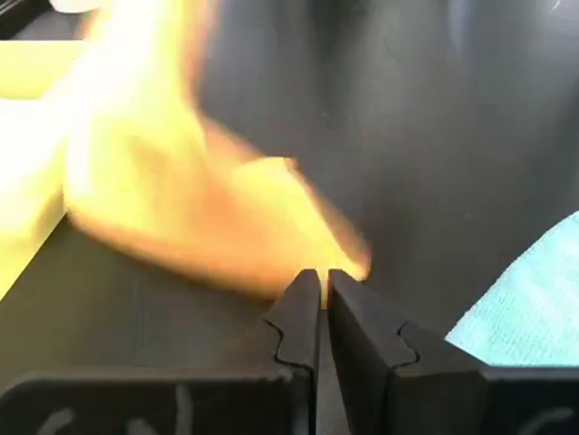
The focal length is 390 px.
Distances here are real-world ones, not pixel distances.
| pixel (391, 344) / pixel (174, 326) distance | 152 mm. |
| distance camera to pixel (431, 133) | 263 mm. |
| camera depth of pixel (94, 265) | 224 mm. |
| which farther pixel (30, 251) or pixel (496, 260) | Pixel (30, 251). |
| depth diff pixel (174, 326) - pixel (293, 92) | -119 mm. |
